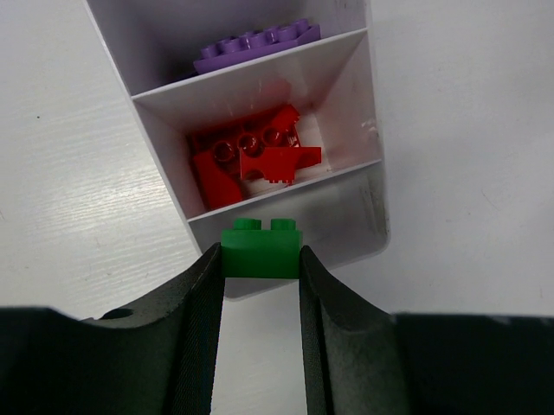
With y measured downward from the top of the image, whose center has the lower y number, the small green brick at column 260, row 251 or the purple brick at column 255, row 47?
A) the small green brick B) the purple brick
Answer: B
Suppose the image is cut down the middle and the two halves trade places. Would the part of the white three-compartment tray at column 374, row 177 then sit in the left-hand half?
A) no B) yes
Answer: B
